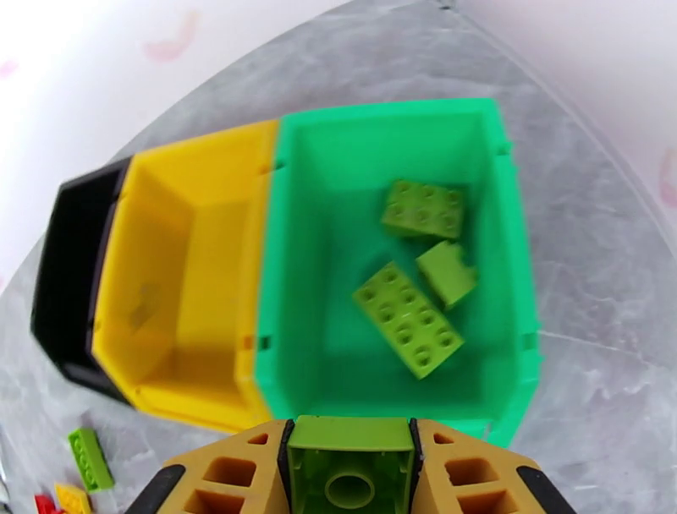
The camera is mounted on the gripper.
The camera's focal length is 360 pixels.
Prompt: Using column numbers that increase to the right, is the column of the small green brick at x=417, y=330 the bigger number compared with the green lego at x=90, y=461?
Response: yes

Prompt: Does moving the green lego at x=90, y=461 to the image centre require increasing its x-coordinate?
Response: yes

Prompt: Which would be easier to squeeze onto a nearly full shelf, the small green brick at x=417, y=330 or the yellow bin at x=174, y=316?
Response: the small green brick

